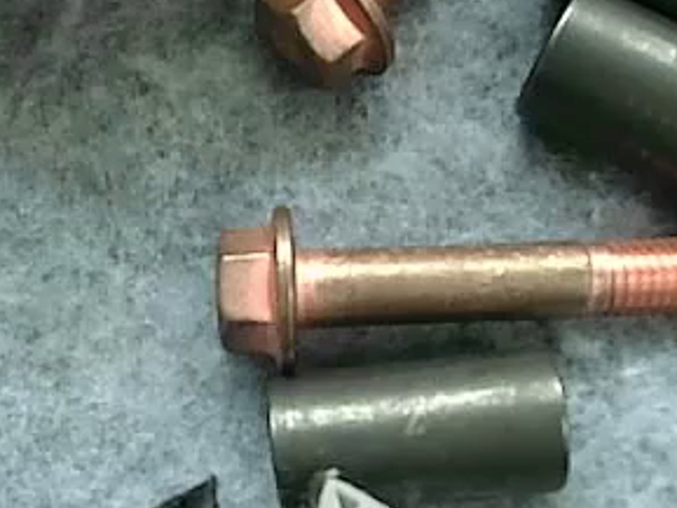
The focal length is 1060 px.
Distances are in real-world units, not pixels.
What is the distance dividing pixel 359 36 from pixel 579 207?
3.7cm

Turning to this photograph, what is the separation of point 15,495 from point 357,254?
0.06 m

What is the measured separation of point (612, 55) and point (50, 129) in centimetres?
7.5

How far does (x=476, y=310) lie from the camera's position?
135 mm

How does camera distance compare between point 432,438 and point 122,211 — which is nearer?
point 432,438

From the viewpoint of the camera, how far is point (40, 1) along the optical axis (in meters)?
0.15

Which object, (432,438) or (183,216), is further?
(183,216)

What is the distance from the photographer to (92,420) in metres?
0.14

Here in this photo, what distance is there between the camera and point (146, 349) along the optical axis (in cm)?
14.1

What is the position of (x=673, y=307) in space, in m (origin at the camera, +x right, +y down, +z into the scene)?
(0.042, 0.007, 0.138)

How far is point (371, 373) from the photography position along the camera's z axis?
5.08 inches

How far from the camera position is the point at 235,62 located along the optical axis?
14.9 cm

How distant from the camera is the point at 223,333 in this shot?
130mm

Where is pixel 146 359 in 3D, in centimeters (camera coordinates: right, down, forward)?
(-2.6, 1.4, 14.1)

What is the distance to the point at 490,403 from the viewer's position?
12.5cm

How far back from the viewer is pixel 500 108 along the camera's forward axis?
0.484 ft

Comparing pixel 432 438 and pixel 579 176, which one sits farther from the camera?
pixel 579 176

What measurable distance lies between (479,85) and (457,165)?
0.01 meters

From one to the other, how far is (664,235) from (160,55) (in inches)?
2.85

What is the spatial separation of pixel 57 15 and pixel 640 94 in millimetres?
79

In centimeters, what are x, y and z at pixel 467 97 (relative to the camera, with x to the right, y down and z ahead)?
(1.7, -2.1, 14.8)
